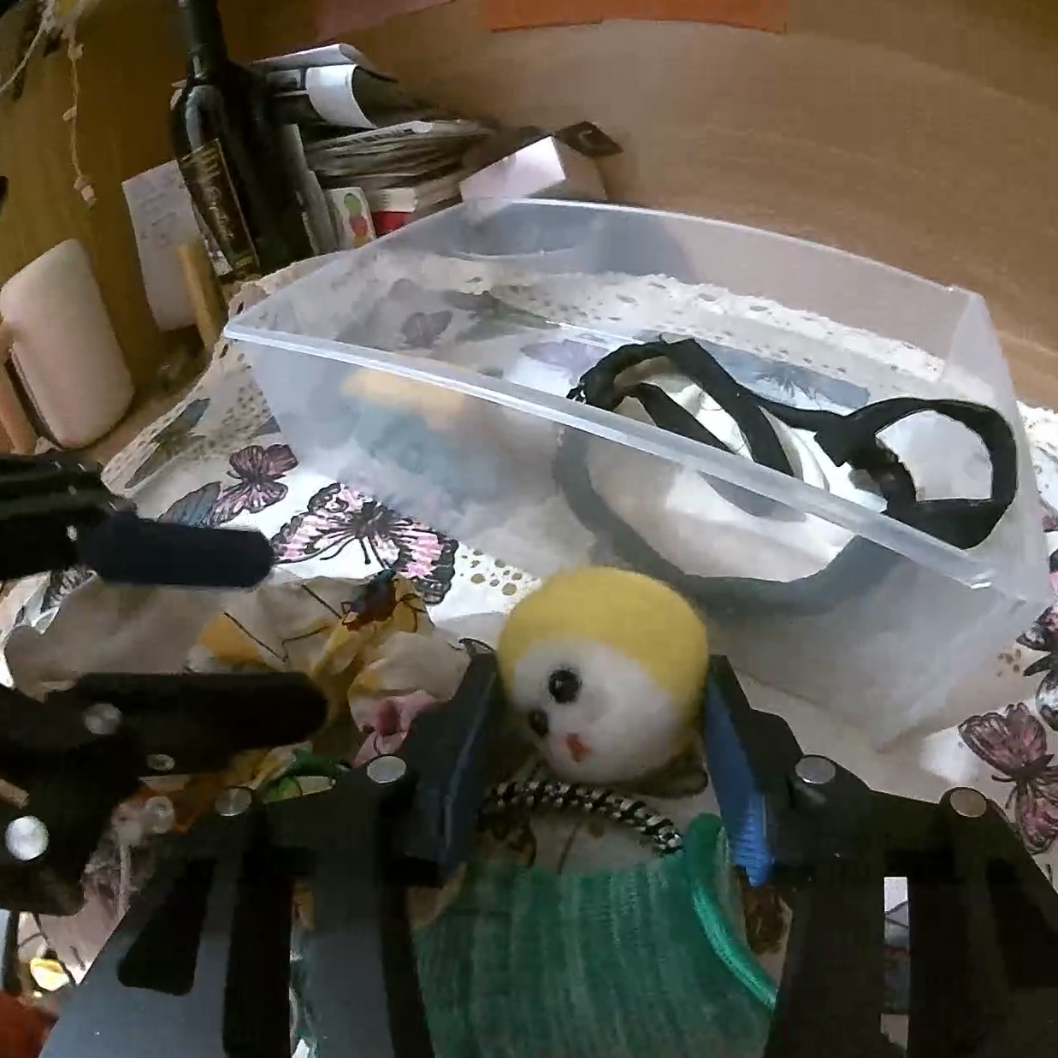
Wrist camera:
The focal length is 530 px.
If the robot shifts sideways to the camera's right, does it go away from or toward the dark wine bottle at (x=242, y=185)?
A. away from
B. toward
A
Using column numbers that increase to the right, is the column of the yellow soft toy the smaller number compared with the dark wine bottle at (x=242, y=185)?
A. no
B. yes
A
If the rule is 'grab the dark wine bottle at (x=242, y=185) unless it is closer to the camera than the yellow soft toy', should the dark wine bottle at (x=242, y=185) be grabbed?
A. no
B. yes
B
